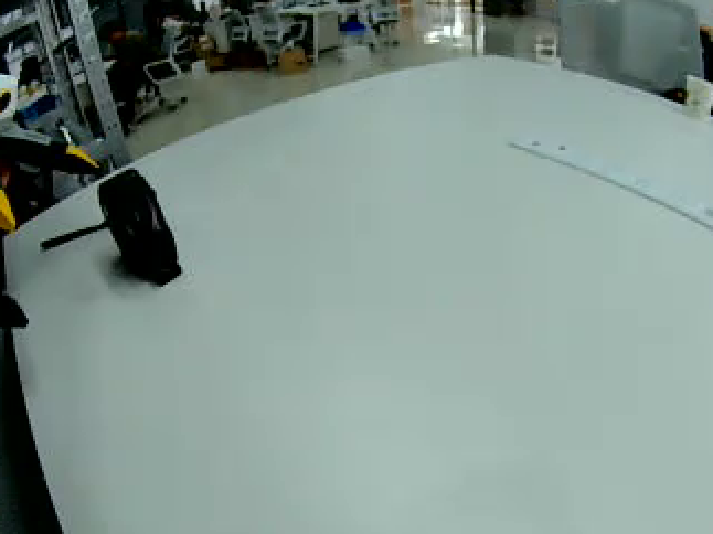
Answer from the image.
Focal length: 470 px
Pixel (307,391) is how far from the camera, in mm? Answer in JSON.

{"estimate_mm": 265}

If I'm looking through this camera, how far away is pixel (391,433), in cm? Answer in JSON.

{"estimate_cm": 23.5}

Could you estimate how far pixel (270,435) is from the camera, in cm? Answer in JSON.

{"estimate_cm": 24.1}

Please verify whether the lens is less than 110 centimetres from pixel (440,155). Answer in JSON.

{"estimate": true}

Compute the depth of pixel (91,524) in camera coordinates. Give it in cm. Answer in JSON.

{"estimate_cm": 19.9}

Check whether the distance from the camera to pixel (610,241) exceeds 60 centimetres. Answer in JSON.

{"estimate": false}

